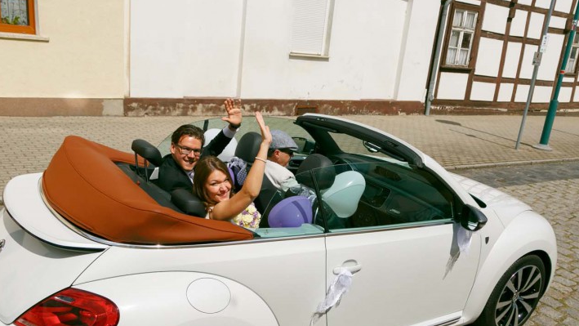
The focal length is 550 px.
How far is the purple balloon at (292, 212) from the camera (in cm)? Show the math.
Edge pixels: (268, 214), (313, 214)
Real size ~ 25.6 cm
Apparent size = 313 - 268 = 45 px
Distance = focal length * real size / apparent size = 550 * 25.6 / 45 = 312.9 cm
